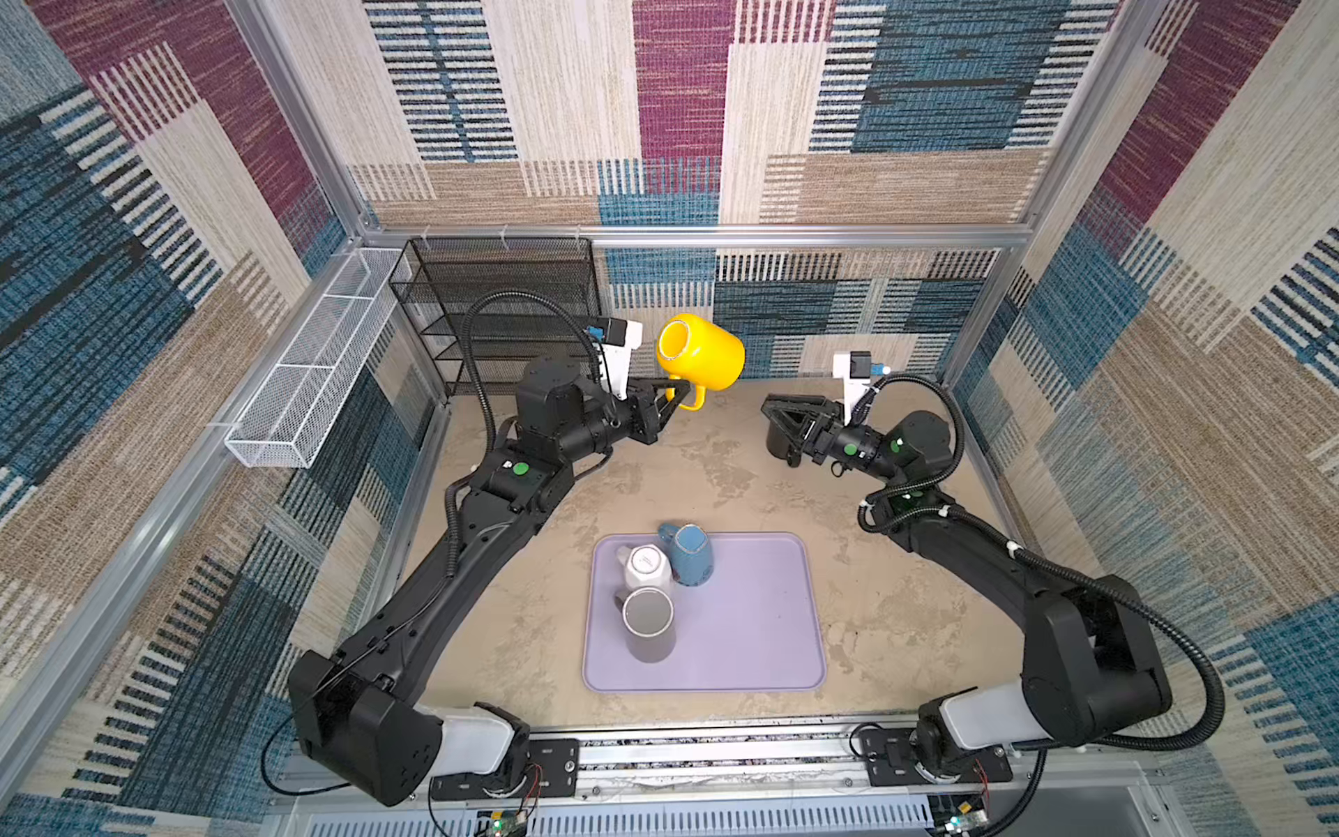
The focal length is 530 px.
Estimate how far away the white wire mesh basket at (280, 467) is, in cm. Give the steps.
Endpoints: (250, 466), (311, 468)
Actual size ≈ 7.5 cm
Apparent size = √((311 - 250)² + (468 - 466)²) = 61 px
Depth = focal length · actual size / apparent size = 530 · 7.5 / 61 = 65.2 cm
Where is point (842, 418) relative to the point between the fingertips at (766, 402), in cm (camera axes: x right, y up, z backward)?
8.9, -2.4, 4.9
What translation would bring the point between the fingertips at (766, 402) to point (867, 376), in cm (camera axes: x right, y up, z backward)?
11.8, 2.9, 5.9
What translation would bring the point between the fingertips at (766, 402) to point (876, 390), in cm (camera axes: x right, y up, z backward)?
13.1, 1.2, 5.5
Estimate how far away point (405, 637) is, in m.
0.423
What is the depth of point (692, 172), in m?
0.894
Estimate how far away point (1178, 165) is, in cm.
68.7
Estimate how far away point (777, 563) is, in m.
0.937
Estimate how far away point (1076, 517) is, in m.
0.885
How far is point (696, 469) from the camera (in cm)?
108.9
